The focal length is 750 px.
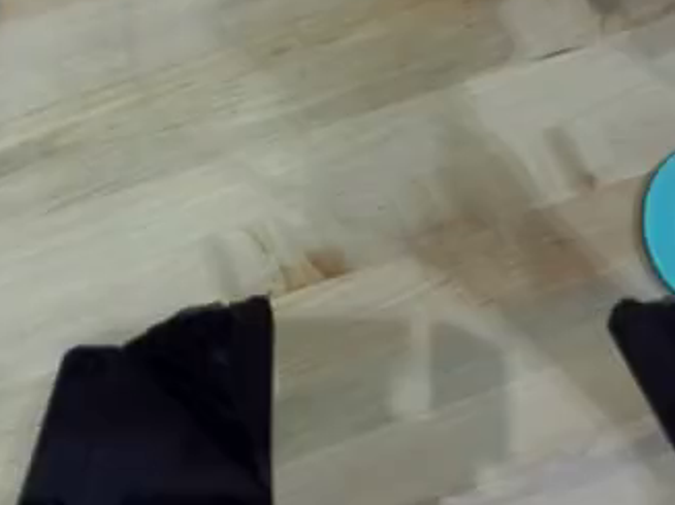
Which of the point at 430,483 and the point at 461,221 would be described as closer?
the point at 430,483

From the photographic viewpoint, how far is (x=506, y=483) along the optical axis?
0.44 meters

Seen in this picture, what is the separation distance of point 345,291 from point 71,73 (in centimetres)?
21.5

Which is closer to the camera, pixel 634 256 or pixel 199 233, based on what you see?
pixel 199 233

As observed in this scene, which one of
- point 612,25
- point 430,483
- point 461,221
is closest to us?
point 430,483

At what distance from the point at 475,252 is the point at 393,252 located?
1.98 inches

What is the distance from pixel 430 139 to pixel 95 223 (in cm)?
21.0

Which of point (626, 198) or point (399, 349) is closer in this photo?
point (399, 349)

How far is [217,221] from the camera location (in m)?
0.45

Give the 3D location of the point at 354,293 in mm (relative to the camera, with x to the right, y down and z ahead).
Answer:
(9, 25, 449)

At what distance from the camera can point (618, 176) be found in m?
0.48

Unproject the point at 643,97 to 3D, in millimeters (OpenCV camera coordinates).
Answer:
(191, -98, 494)

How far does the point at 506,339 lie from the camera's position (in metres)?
0.46

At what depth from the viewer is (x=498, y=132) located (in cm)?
47.8

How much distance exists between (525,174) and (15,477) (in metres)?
0.35

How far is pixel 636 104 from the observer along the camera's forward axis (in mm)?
493

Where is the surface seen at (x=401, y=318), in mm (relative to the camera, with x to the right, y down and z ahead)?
(37, 39, 450)

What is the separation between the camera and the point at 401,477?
434 mm

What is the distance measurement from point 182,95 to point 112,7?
2.87 inches

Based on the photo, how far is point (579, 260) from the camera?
47.0 cm

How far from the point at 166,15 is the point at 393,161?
0.17 metres

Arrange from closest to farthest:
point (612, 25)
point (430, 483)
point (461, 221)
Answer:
point (430, 483), point (461, 221), point (612, 25)

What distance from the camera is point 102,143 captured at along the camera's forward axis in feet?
1.46
